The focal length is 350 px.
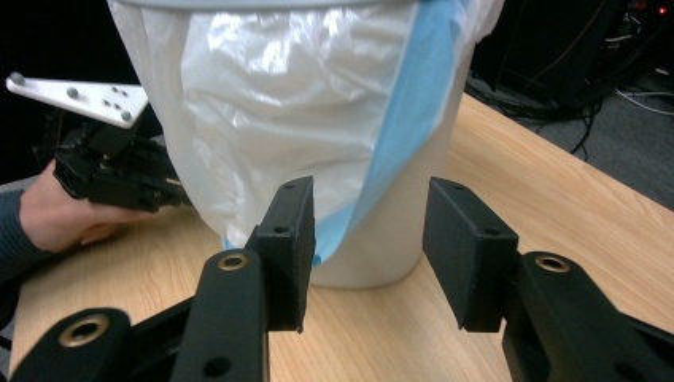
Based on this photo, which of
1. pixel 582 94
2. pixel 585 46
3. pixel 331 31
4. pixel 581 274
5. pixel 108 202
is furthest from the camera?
pixel 582 94

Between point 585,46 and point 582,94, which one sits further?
point 582,94

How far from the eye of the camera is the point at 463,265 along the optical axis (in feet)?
0.258

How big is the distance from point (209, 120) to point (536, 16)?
145.7cm

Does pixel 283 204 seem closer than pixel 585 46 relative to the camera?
Yes

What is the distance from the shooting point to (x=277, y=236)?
7.3 cm

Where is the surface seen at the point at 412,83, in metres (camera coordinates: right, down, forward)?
(0.032, -0.045, 0.144)

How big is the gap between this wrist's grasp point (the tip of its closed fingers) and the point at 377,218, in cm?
13.1

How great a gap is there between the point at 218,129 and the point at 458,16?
0.390 feet

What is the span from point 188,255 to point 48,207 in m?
0.122

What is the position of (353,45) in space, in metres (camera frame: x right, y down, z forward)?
(0.007, -0.057, 0.135)

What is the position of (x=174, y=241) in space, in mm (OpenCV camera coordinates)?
(-172, 53, 364)

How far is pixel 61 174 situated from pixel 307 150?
22.8cm

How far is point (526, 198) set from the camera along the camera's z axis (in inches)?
14.84

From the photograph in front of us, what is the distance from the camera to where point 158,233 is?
372 millimetres

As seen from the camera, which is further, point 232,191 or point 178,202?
point 178,202

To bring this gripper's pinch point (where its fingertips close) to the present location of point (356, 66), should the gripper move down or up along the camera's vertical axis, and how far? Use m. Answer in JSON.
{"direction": "up", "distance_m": 0.057}

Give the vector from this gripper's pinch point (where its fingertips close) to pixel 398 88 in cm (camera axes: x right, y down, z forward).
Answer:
(1.7, -5.0, 3.3)

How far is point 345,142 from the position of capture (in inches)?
6.63

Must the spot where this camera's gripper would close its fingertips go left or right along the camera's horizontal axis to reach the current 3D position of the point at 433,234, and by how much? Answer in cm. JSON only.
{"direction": "right", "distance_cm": 2.0}

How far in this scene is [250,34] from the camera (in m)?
0.138

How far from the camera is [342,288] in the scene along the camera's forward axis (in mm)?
313

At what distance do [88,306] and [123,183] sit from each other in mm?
127

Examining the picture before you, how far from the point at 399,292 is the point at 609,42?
1.634 metres

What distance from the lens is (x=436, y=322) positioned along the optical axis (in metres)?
0.287

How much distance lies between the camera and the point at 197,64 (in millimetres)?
150

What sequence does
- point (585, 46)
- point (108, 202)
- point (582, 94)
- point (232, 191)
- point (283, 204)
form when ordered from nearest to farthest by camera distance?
1. point (283, 204)
2. point (232, 191)
3. point (108, 202)
4. point (585, 46)
5. point (582, 94)
